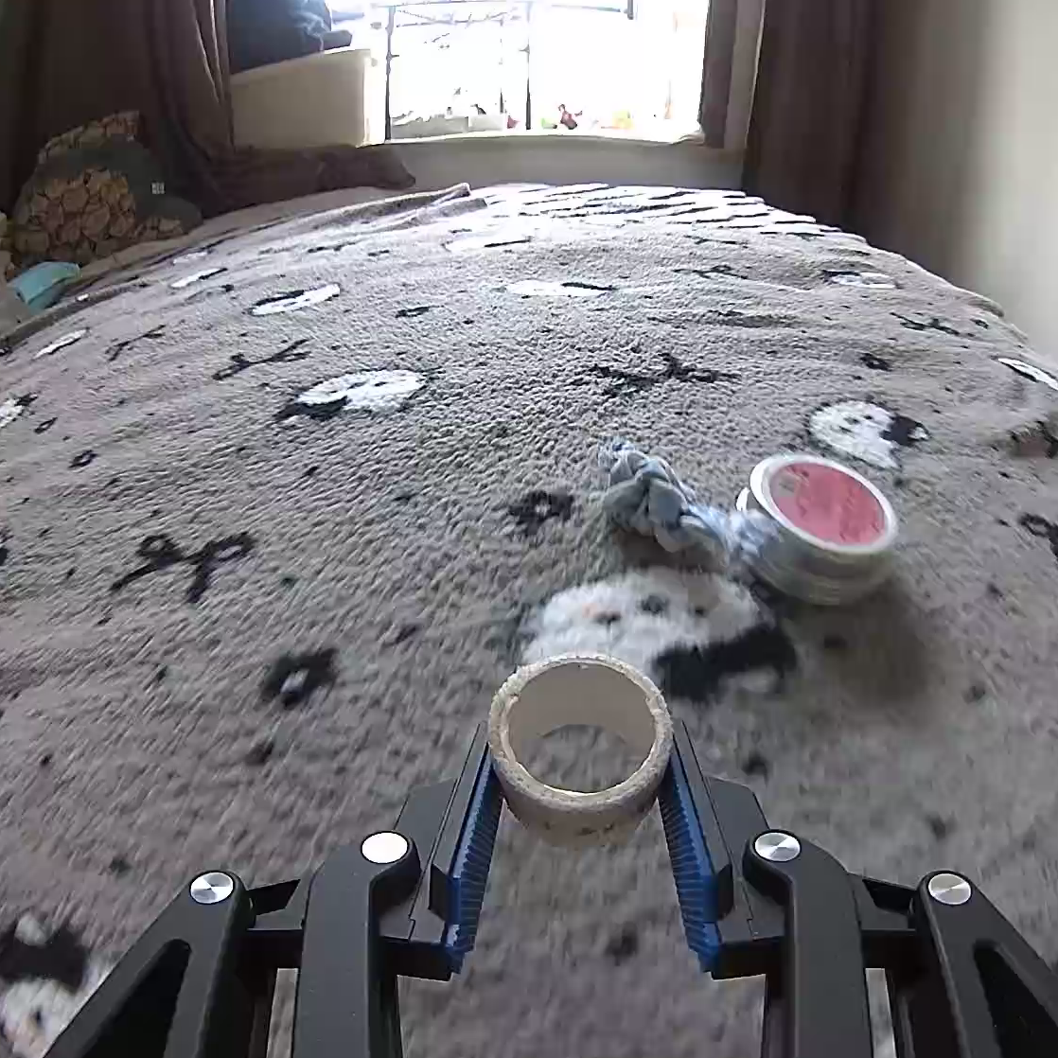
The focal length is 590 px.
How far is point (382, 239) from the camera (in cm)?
60.0
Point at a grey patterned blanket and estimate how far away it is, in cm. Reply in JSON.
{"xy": [201, 573], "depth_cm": 22.0}
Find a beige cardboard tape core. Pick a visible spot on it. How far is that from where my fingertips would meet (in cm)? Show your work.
Where the fingertips would meet: at (583, 744), depth: about 13.1 cm
Beige cardboard tape core: at (573, 689), depth: about 11.2 cm
Ahead = object depth - fingertip depth = 11.2 - 13.1 = -1.9 cm
Right of the fingertips: about -0.2 cm
Down from the fingertips: about -1.6 cm
Total distance = sqrt(ahead^2 + right^2 + down^2) = sqrt((-1.9)^2 + (-0.2)^2 + (-1.6)^2) = 2.5 cm
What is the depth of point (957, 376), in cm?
40.0
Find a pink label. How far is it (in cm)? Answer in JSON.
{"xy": [820, 501], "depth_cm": 21.7}
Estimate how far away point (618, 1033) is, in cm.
11.1
